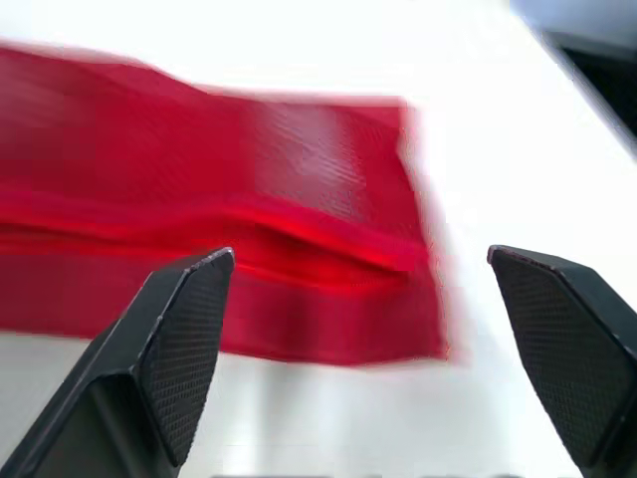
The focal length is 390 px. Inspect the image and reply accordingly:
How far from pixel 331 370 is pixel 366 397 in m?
0.015

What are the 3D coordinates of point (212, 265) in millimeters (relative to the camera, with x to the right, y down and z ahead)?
(-23, 6, 85)

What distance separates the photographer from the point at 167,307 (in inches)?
2.54

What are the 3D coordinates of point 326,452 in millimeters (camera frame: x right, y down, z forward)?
(2, 69, 124)

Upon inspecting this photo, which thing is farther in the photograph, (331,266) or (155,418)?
(331,266)

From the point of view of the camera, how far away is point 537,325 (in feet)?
0.263

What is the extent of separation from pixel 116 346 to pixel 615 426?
79 mm

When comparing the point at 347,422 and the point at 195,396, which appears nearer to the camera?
the point at 195,396

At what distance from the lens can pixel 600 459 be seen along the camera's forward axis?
0.207 feet

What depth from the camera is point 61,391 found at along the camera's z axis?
5.3cm

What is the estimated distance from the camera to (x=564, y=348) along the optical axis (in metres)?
0.071

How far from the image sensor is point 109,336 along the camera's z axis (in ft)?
0.201

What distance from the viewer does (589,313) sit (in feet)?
0.212

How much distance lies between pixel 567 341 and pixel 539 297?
0.011 m

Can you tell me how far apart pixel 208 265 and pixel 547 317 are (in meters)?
0.070

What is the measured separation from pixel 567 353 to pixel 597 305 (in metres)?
0.011

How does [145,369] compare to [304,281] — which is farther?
[304,281]

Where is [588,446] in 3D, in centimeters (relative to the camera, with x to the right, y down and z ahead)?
(4.6, 3.5, 6.5)

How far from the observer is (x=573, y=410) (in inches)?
2.73

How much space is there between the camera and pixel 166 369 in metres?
0.063

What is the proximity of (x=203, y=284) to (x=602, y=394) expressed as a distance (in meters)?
0.073
